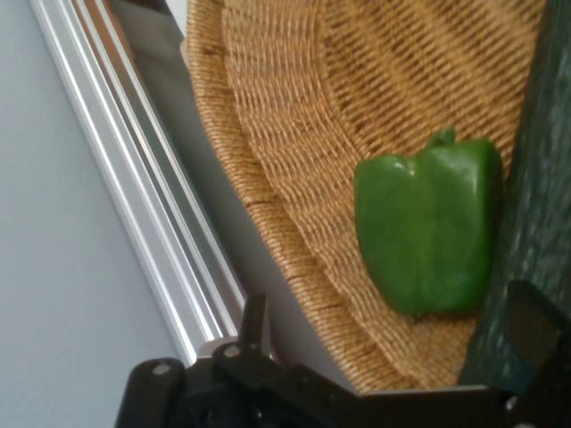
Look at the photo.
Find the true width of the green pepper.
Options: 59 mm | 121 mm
59 mm
